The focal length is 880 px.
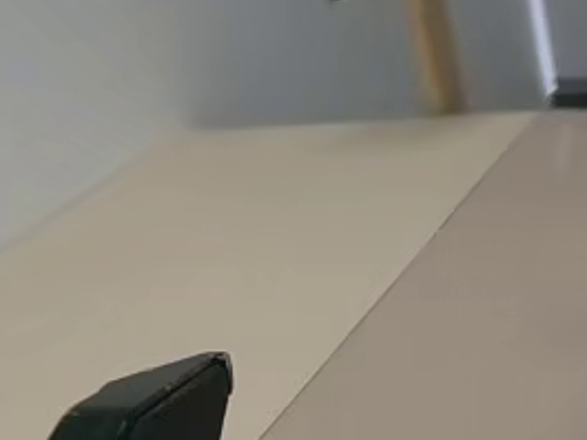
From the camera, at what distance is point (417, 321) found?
1.525 ft

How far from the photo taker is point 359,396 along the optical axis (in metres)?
0.411

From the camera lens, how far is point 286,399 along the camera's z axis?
43.0 cm

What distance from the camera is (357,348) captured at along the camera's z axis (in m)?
0.455

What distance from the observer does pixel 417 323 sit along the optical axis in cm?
46.2
